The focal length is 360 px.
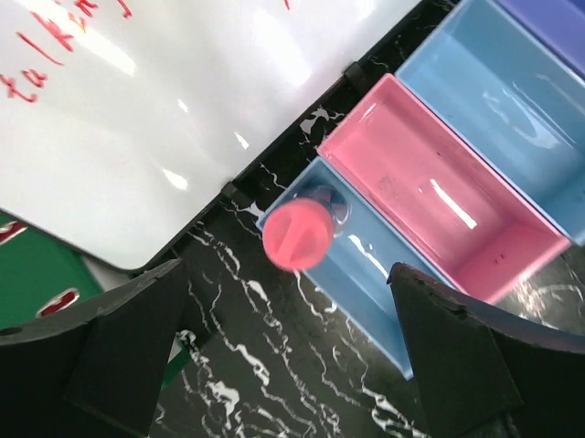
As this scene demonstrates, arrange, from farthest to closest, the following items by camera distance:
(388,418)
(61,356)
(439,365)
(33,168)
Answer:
(388,418) → (33,168) → (439,365) → (61,356)

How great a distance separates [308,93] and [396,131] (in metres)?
0.09

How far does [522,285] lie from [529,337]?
290 mm

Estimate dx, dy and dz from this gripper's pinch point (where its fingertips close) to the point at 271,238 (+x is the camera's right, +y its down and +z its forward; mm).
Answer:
(-11, -9, 68)

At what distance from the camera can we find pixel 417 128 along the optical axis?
304 millimetres

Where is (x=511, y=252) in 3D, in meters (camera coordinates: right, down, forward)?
(0.169, 0.023, 0.274)

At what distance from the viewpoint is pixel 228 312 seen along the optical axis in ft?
1.24

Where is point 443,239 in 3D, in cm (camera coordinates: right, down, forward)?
(13.4, 1.5, 31.8)

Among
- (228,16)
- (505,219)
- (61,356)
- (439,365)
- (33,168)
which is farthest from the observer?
(505,219)

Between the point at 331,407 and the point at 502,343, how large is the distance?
0.34 m

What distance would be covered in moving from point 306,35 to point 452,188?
0.577 ft

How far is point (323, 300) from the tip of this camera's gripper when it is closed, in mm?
215

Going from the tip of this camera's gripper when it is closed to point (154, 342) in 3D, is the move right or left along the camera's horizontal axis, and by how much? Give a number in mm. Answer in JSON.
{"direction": "left", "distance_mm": 43}

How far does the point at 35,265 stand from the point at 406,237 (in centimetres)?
32.0

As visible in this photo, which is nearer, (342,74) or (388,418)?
(342,74)

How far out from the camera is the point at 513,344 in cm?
6.8

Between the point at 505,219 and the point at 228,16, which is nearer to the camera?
the point at 228,16

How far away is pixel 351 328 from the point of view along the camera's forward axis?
35.2cm

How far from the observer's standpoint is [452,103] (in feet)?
0.98

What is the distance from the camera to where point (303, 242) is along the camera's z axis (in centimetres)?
21.3

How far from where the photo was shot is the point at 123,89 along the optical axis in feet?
0.86

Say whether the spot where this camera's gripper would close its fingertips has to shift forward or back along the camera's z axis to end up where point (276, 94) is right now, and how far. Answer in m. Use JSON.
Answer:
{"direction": "forward", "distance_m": 0.141}

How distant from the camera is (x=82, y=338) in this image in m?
0.08

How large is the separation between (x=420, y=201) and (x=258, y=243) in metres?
0.16

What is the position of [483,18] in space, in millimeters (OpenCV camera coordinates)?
(132, -142, 245)

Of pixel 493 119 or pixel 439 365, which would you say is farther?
pixel 493 119

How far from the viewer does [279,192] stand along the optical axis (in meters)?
0.35
